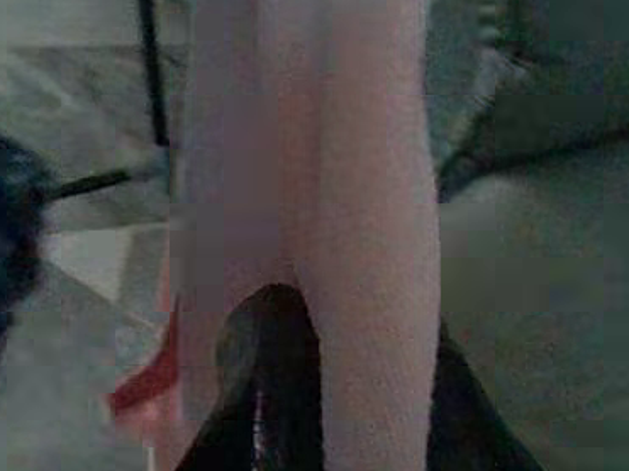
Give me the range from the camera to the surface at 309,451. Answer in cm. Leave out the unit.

5.9

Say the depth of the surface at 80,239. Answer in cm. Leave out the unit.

79.6

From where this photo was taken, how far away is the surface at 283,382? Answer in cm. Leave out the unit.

6.1

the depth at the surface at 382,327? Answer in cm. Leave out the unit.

6.0

